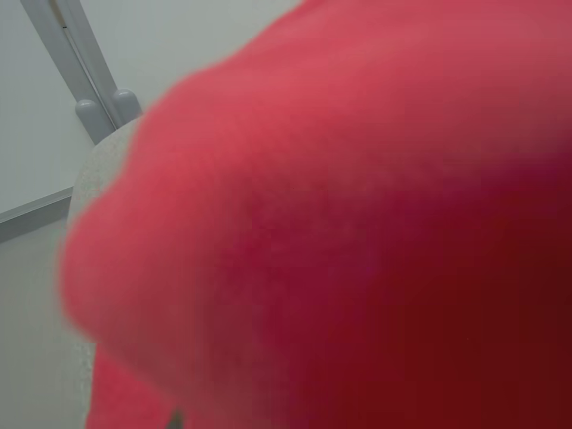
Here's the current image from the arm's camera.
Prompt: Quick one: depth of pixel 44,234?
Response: It's 621 millimetres away.

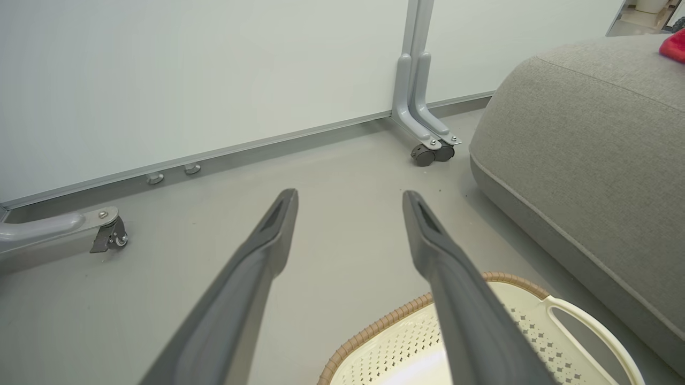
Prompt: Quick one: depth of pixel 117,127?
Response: It's 497 millimetres away.

